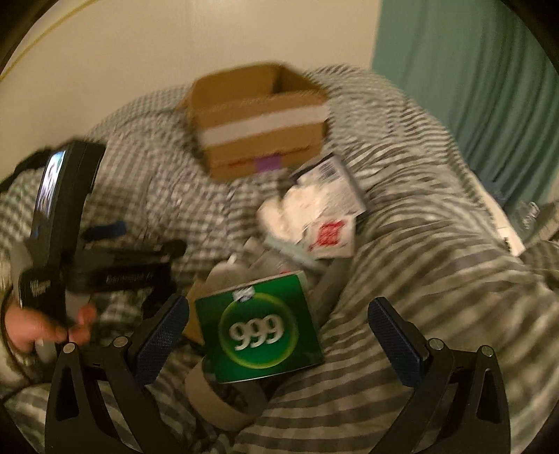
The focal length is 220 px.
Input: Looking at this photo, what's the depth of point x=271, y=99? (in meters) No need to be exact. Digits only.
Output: 0.27
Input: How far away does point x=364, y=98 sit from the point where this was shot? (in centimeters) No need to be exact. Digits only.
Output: 46
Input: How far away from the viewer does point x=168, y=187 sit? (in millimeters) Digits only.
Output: 370
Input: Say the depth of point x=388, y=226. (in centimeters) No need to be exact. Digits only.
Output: 21
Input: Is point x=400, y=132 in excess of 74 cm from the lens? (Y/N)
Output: N
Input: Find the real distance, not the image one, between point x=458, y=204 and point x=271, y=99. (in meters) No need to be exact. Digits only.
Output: 0.31
